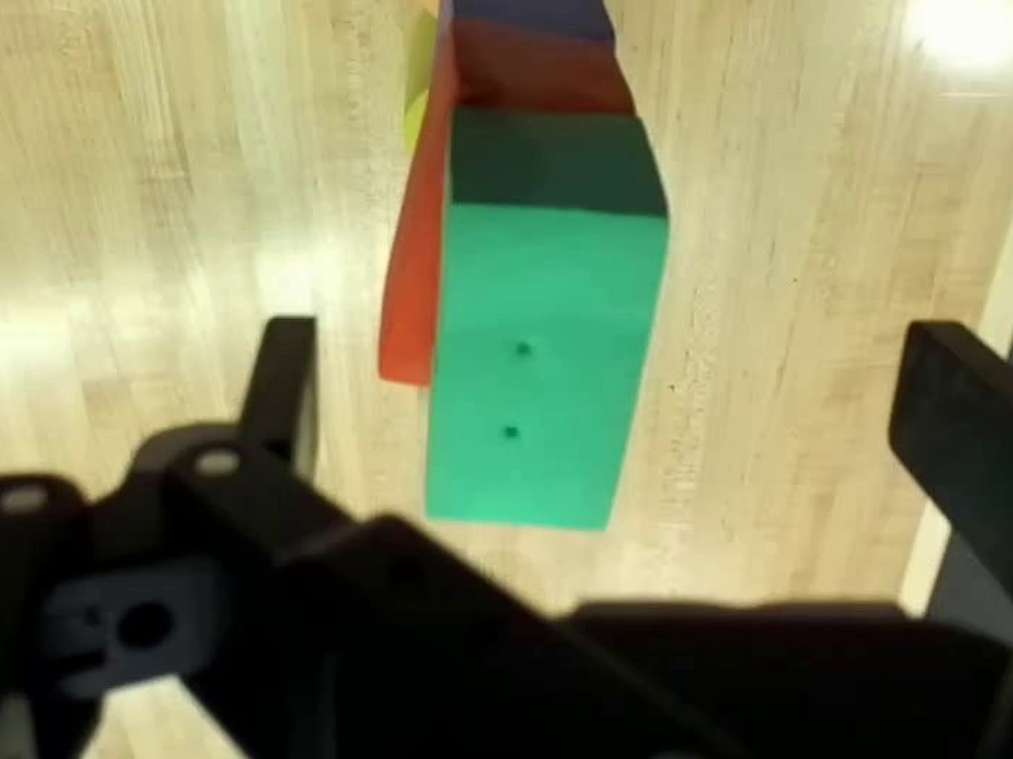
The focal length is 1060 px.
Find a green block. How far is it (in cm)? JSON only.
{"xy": [554, 215], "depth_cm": 17.5}
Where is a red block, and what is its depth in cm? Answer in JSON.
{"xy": [523, 71], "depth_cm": 21.1}
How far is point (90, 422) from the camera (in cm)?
59.4
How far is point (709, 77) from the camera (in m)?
0.48
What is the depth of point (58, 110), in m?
0.50
